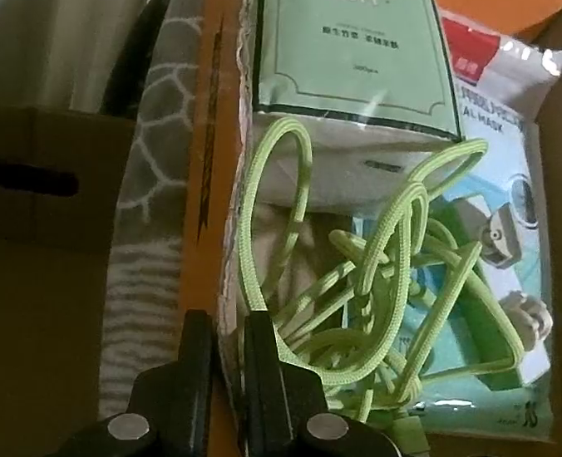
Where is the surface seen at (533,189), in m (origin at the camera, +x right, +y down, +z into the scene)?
(0.161, -0.022, 0.299)

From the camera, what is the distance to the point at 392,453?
0.077 metres

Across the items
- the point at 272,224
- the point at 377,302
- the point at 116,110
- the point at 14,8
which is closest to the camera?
the point at 377,302

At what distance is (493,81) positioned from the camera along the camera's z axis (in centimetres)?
32.0

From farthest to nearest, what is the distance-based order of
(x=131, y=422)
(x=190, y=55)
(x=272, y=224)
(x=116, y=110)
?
(x=116, y=110)
(x=190, y=55)
(x=272, y=224)
(x=131, y=422)

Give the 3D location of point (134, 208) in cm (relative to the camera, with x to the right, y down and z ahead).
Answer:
(-6.5, -0.8, 22.2)

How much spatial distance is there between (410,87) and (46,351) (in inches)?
13.89

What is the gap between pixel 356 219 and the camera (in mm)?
224

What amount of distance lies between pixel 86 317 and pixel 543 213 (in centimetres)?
36.7

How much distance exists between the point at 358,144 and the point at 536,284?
0.164m

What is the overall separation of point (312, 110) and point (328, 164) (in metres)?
0.026

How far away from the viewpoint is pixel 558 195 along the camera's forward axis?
30.4cm

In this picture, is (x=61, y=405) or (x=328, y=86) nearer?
(x=328, y=86)

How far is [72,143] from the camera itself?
375mm

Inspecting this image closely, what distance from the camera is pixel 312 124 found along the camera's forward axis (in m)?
0.176

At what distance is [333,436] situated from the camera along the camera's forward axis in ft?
0.264

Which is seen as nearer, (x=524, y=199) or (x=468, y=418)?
(x=468, y=418)

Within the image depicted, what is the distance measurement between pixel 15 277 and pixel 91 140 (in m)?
0.145

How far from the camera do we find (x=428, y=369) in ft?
0.733

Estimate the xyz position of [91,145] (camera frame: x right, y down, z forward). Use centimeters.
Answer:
(-14.7, -6.4, 37.8)

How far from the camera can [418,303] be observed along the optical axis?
0.724ft

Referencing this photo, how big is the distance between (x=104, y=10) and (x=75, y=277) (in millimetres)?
233

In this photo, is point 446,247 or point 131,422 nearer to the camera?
point 131,422
